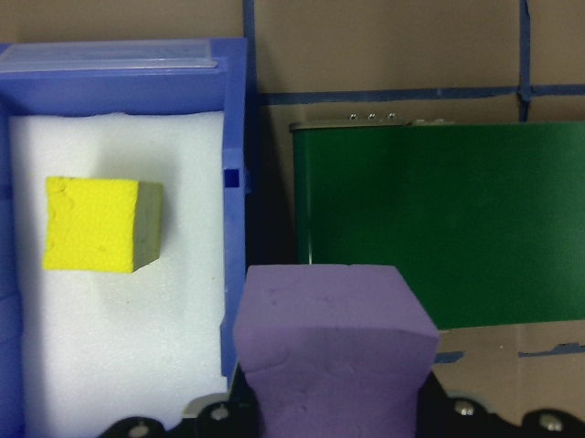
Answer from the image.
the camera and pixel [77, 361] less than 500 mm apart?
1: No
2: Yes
2: Yes
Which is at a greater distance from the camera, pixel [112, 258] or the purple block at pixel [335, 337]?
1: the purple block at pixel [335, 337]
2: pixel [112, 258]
2: pixel [112, 258]
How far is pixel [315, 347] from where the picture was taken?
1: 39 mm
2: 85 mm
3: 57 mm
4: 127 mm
4: 127 mm
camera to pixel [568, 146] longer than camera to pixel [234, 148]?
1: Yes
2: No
1: Yes
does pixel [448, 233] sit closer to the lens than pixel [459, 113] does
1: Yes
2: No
1: Yes
